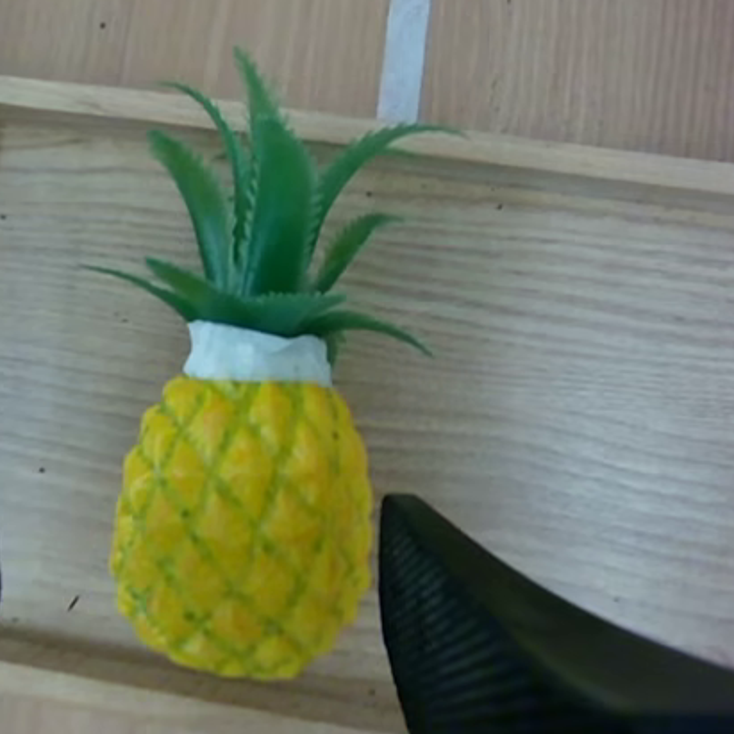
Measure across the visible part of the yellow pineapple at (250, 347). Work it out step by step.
Actual size ≈ 10.5 cm
Opposite edges: (175, 660), (300, 141)
Apparent size = √((300 - 175)² + (660 - 141)²) = 534 px
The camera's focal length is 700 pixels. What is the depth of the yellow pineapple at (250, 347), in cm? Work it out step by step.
Distance from the camera = focal length · actual size / apparent size = 700 · 10.5 / 534 = 13.8 cm
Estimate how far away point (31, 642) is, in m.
0.188
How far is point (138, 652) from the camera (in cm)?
18.4
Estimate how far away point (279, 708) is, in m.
0.170
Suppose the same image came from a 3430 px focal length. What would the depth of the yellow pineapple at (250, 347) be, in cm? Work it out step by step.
Distance from the camera = focal length · actual size / apparent size = 3430 · 10.5 / 534 = 67.4 cm
